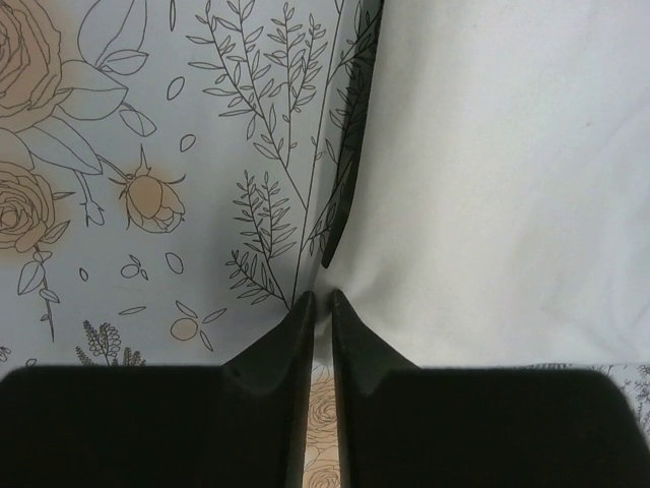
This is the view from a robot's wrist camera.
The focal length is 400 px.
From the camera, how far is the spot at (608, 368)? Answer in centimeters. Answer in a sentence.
From the lens, the spot at (608, 368) is about 23.0 centimeters away.
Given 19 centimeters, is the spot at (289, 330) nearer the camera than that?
yes
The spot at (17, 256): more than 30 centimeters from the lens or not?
no
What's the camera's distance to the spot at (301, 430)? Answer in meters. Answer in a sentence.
The camera is separated from the spot at (301, 430) by 0.092 meters.
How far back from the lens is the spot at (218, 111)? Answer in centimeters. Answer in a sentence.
In camera coordinates, the spot at (218, 111) has a depth of 12.0 centimeters.
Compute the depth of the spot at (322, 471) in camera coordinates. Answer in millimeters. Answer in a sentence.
Seen from the camera, the spot at (322, 471) lies at a depth of 188 millimeters.
